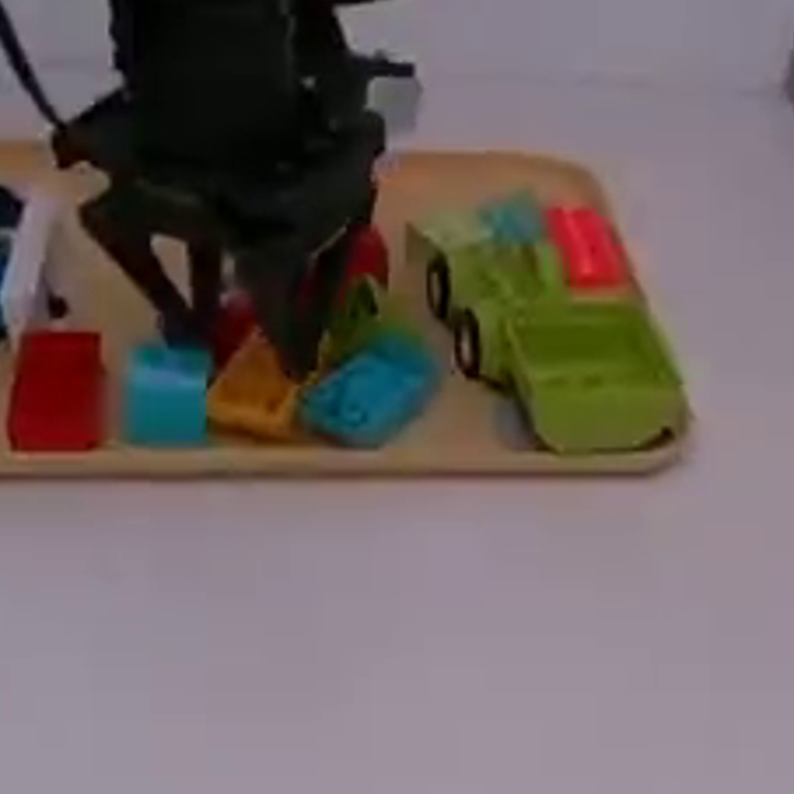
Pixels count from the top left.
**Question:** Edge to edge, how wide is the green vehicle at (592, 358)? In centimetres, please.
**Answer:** roughly 6.8cm

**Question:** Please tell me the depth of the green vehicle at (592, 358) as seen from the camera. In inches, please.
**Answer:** roughly 23.2in

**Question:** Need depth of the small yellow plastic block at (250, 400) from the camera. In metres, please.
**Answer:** roughly 0.551m

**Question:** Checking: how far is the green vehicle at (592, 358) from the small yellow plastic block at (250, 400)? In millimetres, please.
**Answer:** roughly 147mm

